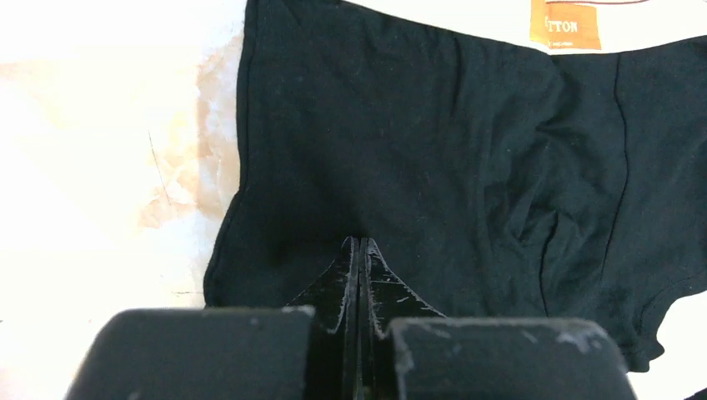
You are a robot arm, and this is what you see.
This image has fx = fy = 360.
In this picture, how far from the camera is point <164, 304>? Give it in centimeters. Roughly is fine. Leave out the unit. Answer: 14
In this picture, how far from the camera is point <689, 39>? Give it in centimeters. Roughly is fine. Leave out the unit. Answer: 21
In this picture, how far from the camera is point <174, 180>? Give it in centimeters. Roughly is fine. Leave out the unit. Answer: 13
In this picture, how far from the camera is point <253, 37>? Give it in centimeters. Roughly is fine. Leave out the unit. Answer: 14
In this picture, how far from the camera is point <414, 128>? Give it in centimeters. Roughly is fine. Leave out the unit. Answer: 16
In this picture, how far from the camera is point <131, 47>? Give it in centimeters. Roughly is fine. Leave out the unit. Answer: 12
